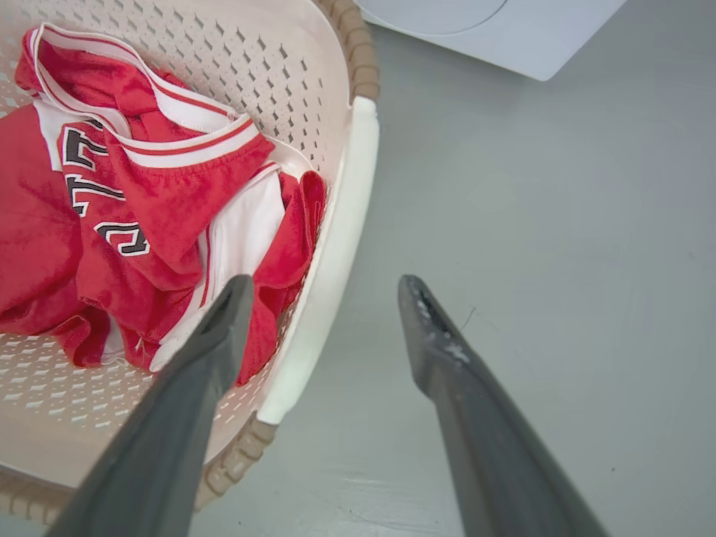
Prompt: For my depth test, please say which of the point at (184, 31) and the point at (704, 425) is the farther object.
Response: the point at (704, 425)

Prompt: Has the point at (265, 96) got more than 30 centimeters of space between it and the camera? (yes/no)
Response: no

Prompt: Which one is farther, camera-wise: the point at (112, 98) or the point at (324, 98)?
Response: the point at (112, 98)

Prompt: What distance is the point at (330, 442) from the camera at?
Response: 28 centimeters

